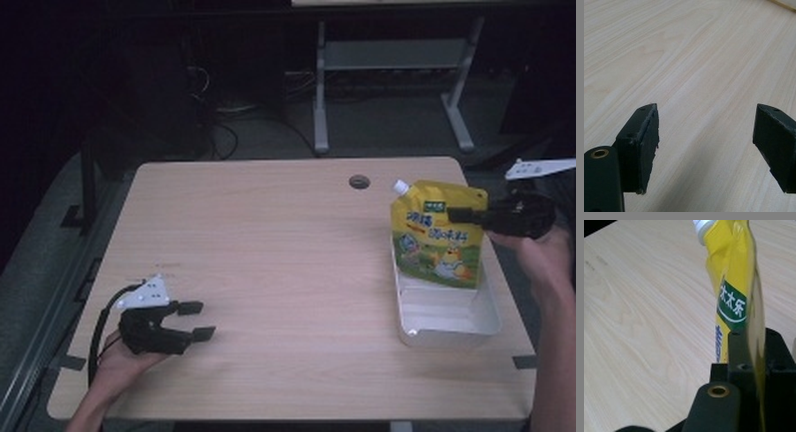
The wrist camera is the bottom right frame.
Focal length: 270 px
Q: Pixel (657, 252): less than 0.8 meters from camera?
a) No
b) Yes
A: b)
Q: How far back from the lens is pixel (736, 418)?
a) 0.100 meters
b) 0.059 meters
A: b)
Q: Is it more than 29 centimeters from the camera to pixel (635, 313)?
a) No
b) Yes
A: b)
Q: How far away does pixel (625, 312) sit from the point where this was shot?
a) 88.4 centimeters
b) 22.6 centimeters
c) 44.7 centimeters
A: c)
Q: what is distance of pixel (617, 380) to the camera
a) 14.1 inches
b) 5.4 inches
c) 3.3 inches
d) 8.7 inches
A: a)
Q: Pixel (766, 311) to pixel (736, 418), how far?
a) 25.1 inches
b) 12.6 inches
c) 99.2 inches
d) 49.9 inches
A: b)
